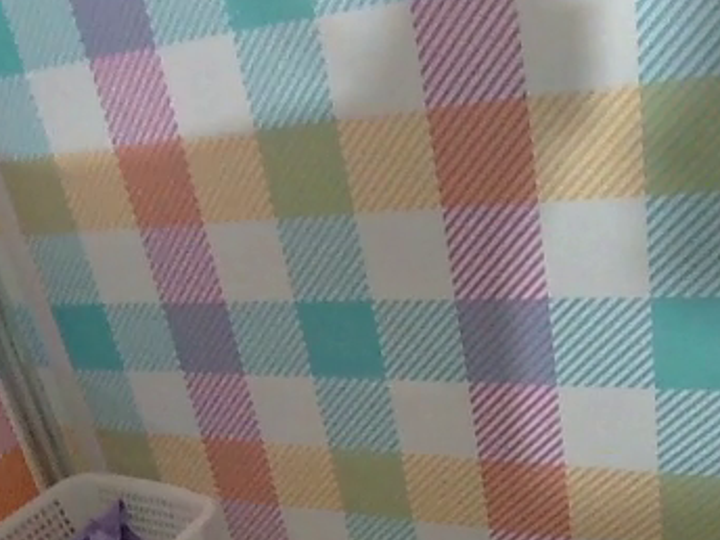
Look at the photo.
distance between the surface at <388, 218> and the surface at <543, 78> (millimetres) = 188
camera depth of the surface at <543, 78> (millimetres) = 664
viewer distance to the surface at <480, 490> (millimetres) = 832
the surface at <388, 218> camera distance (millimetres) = 766
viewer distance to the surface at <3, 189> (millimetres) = 964
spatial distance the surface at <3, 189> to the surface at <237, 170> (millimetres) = 325
